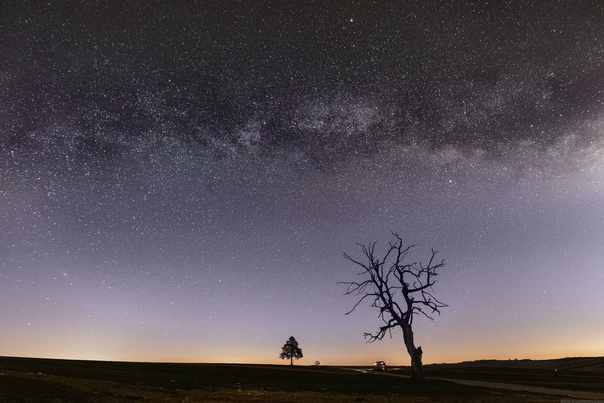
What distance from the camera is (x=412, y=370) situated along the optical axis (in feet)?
100

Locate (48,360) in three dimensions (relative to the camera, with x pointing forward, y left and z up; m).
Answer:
(47.94, 37.55, -23.51)

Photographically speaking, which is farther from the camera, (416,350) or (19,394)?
(416,350)

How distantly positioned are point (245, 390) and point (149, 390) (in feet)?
20.6

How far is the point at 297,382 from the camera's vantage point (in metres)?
30.0

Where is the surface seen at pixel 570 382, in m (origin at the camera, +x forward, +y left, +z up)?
(32.50, -26.92, -18.16)

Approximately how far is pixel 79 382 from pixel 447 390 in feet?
81.6

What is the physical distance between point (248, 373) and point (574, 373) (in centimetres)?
5492

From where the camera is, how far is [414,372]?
99.9 ft

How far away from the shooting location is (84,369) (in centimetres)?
3023

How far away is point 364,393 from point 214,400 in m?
10.3

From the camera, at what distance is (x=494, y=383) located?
32844 millimetres

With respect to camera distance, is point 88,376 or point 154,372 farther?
point 154,372

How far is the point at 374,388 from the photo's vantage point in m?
25.4

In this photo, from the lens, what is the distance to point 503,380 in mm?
37844

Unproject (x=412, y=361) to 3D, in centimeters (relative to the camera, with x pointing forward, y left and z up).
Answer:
(3041, -1039, -1500)

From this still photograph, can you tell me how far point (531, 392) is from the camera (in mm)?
22594

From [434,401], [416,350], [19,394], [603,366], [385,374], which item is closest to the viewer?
[19,394]

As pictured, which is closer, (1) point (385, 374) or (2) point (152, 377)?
(2) point (152, 377)

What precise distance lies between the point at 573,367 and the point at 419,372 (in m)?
76.1

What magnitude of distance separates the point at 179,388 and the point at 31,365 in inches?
756

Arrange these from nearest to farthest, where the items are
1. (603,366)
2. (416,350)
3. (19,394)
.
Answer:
(19,394), (416,350), (603,366)

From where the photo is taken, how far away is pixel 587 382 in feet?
108
